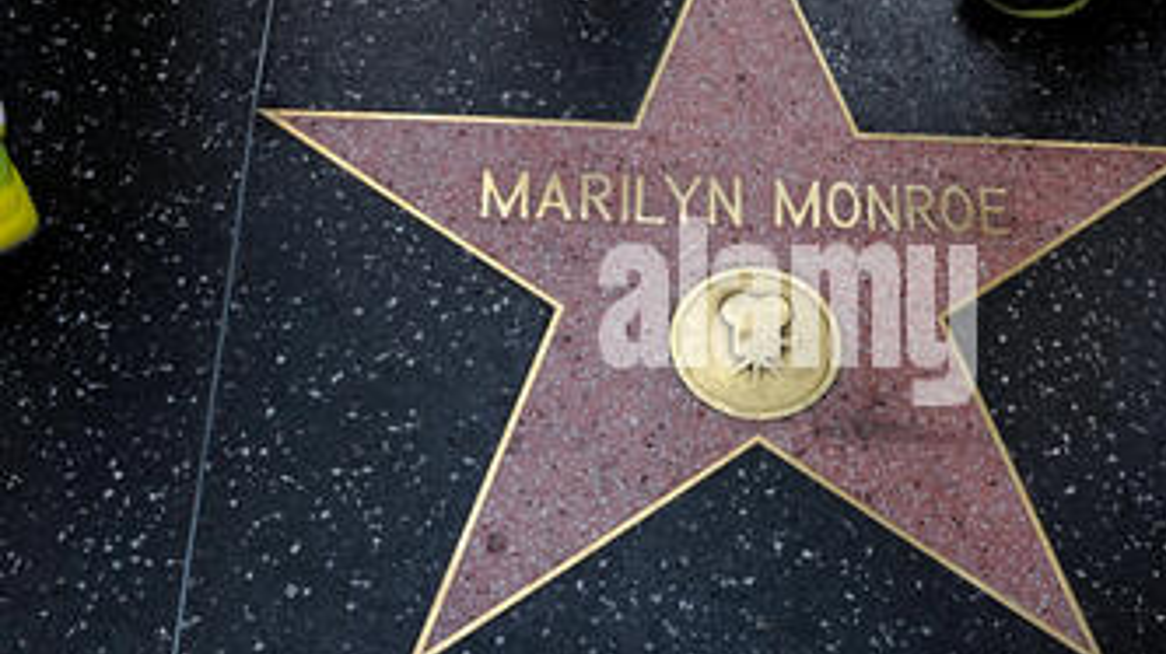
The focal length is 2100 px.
0.09 metres wide hole, the round brass emblem pass or not
Answer yes or no.
No.
